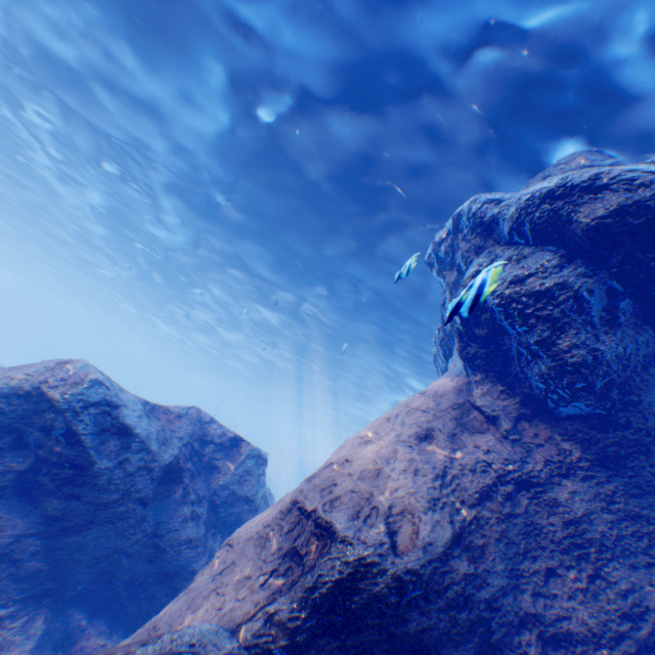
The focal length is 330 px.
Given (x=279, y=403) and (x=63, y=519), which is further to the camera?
(x=279, y=403)

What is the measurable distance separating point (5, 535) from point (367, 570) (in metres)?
5.81

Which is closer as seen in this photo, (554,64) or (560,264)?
(560,264)

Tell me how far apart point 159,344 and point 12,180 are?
30.6m

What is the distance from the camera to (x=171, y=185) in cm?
1324

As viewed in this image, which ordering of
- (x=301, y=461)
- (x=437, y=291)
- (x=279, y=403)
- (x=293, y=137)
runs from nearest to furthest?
(x=293, y=137)
(x=437, y=291)
(x=301, y=461)
(x=279, y=403)

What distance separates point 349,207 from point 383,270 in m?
2.84

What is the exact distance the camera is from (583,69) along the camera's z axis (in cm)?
544

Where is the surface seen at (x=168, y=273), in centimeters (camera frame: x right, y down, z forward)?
(-1059, -358, 2180)

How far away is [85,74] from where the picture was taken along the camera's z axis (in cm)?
1021

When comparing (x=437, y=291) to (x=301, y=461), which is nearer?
(x=437, y=291)

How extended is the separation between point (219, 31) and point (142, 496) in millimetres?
9860

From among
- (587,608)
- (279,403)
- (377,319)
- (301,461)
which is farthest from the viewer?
(279,403)

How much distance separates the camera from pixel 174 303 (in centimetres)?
2695

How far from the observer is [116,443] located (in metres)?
5.43

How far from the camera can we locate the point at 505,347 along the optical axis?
16.9 ft

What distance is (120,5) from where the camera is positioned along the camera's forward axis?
7.91 m

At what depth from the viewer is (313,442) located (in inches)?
2704

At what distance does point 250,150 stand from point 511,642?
11.9 m

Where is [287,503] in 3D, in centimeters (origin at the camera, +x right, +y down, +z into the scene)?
(-61, 266, 496)

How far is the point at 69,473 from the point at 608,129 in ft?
36.1

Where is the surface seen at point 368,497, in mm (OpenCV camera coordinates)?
(541, 2224, 4273)

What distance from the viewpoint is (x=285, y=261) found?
14359 mm
